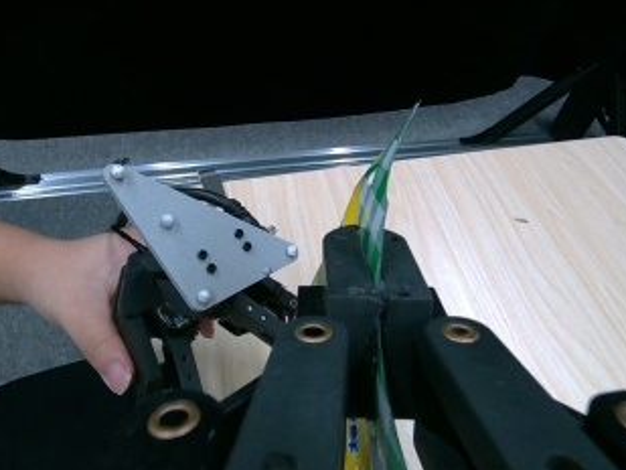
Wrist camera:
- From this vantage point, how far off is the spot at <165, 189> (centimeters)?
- ~19.1 cm
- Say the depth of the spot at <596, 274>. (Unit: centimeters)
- ~42.4 cm
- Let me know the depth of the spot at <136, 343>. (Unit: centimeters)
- ~21.8 cm
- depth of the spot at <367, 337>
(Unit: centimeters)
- ~8.0 cm
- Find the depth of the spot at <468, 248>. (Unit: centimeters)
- ~43.8 cm
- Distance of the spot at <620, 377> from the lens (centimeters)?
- ~36.1 cm
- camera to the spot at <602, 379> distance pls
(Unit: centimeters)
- ~35.9 cm
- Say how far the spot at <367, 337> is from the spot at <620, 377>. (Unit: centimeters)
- ~38.8 cm
